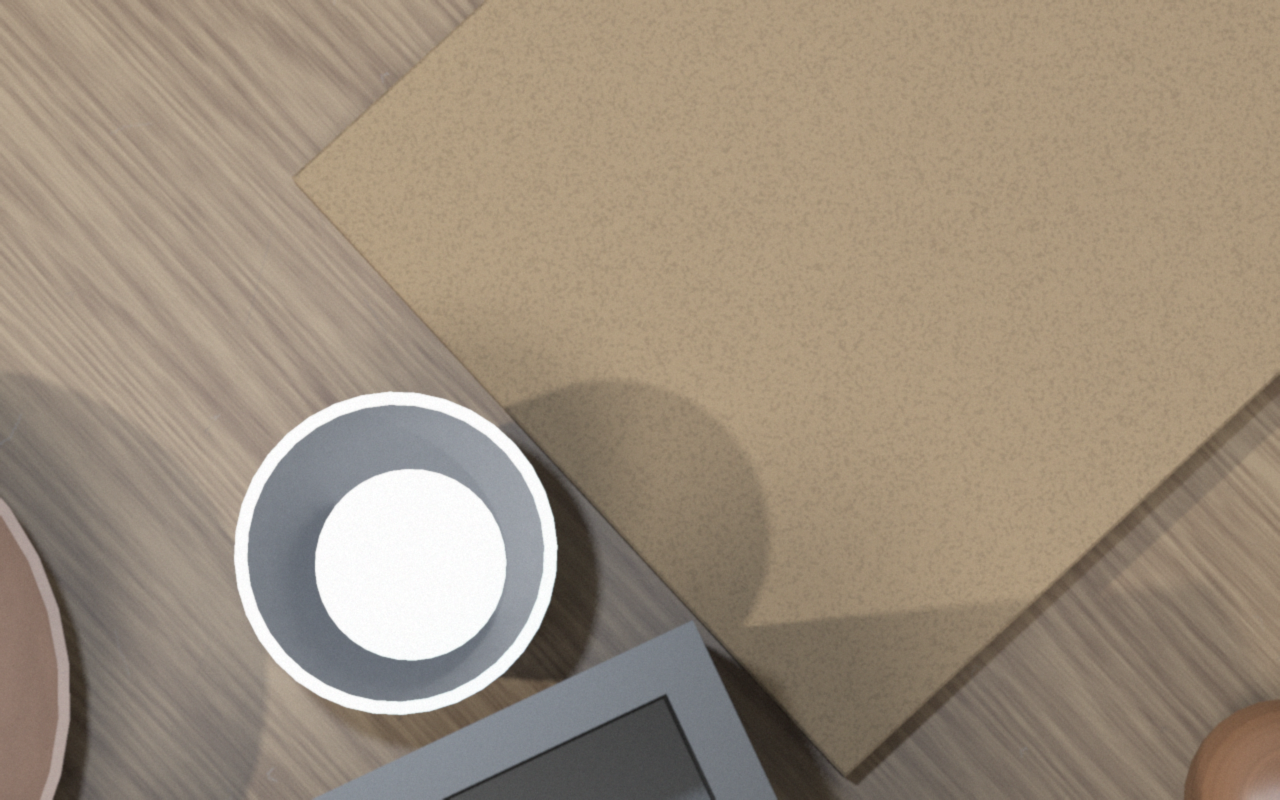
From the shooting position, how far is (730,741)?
1.29m

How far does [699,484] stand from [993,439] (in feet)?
0.27

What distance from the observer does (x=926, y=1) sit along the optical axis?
1446mm

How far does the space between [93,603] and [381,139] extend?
0.15m

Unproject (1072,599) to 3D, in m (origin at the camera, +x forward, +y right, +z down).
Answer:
(1.458, 0.121, 0.056)

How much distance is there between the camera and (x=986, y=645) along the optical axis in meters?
1.44

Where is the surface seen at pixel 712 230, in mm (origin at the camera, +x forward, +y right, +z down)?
(1442, 20, -47)

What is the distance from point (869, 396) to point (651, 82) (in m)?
0.11

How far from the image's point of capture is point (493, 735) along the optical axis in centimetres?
128.6

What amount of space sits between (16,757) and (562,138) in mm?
228

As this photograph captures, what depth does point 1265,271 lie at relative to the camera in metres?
1.44

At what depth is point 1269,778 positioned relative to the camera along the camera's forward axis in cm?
140.0

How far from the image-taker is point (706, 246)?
144.2 cm

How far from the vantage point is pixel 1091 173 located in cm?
144.3

